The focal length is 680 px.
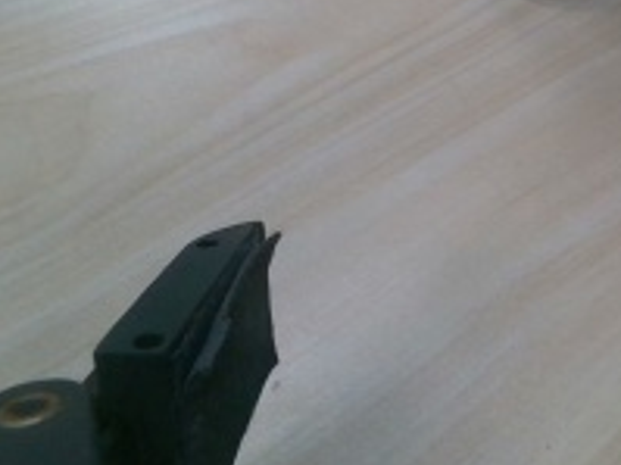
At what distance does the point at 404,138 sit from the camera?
7.18 inches

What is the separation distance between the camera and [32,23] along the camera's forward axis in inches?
7.80

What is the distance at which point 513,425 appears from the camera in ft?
0.467

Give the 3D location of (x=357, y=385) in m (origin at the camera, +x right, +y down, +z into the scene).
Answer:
(0.010, 0.033, 0.147)

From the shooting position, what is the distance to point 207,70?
0.192m

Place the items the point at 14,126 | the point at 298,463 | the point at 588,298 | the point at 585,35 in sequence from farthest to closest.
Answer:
the point at 585,35
the point at 14,126
the point at 588,298
the point at 298,463

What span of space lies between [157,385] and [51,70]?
0.143 metres

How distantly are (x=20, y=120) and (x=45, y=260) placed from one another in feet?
0.137

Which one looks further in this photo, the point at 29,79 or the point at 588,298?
the point at 29,79

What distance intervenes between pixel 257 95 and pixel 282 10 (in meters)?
0.035

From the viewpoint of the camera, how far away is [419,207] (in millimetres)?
171

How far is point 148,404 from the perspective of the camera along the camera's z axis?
0.071 metres

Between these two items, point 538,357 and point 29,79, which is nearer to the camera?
point 538,357

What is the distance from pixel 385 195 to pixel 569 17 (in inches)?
3.86

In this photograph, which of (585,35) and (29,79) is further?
(585,35)

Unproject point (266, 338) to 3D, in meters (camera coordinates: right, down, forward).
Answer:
(-0.006, 0.015, 0.101)

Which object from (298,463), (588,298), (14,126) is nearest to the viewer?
(298,463)

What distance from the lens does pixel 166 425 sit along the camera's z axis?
7.1 cm

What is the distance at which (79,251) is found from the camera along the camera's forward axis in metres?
0.162

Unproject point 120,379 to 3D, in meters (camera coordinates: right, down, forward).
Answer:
(-0.019, 0.015, 0.071)

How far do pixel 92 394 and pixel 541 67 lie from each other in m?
0.170

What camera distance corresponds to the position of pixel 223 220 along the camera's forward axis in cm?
16.8

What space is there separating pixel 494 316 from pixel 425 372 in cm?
2.2
